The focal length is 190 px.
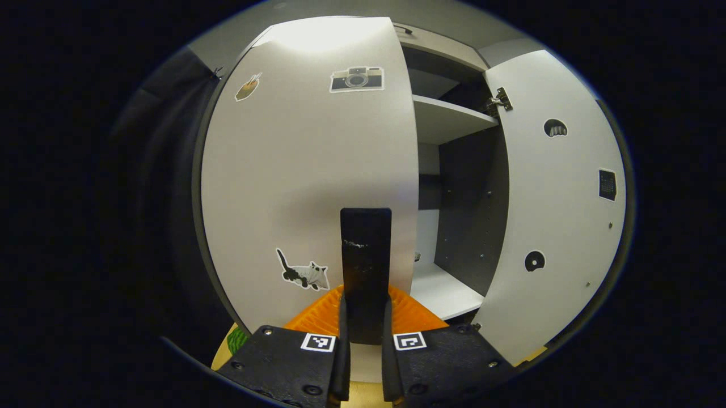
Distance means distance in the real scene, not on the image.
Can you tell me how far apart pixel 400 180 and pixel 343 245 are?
74mm

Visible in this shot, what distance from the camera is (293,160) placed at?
13.0 cm

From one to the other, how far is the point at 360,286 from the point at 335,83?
18.6cm

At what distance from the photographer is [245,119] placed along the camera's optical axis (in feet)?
0.387

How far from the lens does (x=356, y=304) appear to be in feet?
0.354

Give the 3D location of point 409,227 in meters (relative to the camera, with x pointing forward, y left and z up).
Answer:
(0.147, -0.040, -0.020)

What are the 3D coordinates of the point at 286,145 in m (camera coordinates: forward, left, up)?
(0.128, 0.061, 0.056)

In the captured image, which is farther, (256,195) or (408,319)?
(256,195)

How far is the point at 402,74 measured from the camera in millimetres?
128

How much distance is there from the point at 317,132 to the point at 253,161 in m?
0.059

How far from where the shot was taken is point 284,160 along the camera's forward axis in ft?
0.424

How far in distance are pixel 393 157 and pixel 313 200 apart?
0.241 ft

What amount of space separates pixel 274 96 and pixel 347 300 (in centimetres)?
19.7

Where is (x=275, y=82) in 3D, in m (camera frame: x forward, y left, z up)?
(0.117, 0.082, 0.133)

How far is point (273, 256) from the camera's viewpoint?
0.451ft

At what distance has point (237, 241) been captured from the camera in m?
0.130

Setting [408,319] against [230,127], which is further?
[230,127]

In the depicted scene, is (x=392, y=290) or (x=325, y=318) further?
(x=392, y=290)

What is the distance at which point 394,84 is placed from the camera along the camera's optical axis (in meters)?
0.129

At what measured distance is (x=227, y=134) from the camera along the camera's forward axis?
116mm

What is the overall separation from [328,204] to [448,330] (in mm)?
124
